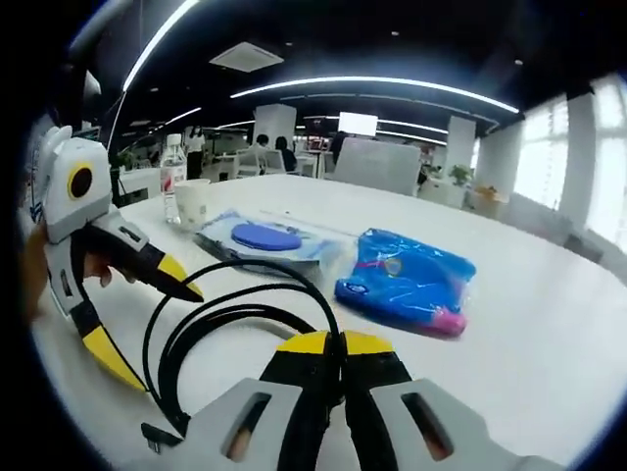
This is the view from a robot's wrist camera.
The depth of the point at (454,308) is 16.3 centimetres.
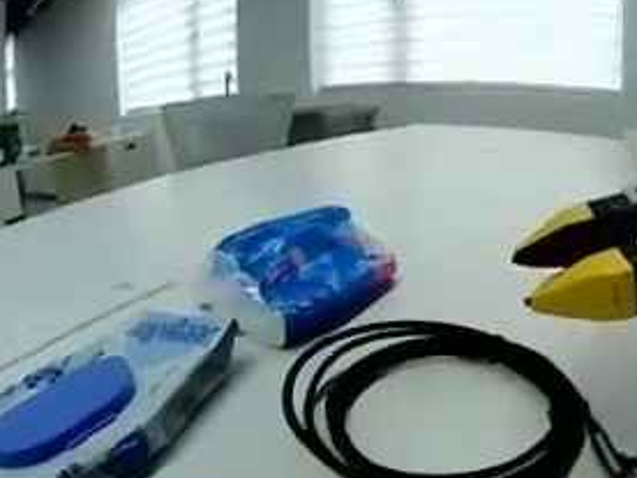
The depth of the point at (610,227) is 21.2 centimetres.
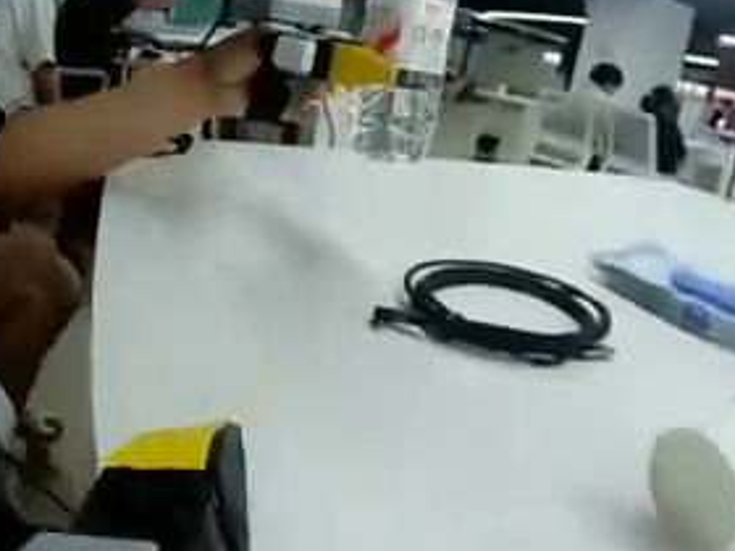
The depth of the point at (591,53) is 468.0 centimetres.
